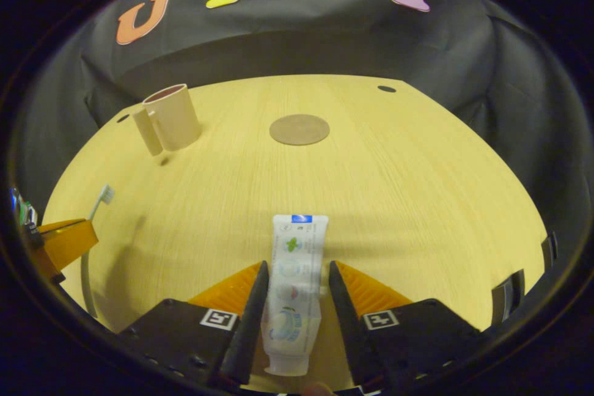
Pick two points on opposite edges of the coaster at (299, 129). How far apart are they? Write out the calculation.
Actual span: about 9.4 cm
Opposite edges: (269, 129), (329, 129)
Span in the image = 329 - 269 = 60 px
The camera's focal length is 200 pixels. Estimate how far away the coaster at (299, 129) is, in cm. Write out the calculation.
Distance = focal length * actual span / span in the image = 200 * 9.4 / 60 = 31.3 cm
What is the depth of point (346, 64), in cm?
51.4
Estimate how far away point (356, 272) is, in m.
0.121
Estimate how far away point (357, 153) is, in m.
0.254
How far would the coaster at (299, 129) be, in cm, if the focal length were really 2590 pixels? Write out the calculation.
Distance = focal length * actual span / span in the image = 2590 * 9.4 / 60 = 405.8 cm
